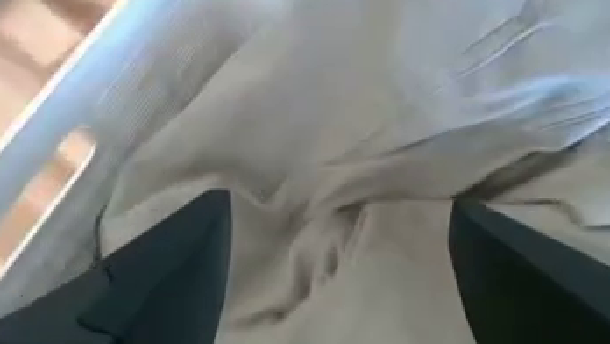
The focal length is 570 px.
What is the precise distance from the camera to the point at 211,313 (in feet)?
0.308

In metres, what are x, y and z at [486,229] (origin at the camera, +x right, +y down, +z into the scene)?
(0.029, 0.009, 0.091)

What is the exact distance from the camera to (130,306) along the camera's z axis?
65 mm

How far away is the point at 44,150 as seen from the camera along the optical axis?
0.256 metres

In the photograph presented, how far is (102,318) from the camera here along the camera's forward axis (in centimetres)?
6.2

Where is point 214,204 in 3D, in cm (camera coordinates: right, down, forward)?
(-1.6, 0.6, 10.2)

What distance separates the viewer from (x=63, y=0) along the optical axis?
51.9cm

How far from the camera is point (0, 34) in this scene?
20.10 inches

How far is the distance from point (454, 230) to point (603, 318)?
42 millimetres

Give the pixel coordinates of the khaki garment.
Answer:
(519, 48)

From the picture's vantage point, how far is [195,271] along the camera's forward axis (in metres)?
0.082

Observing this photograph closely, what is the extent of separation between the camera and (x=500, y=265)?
87mm
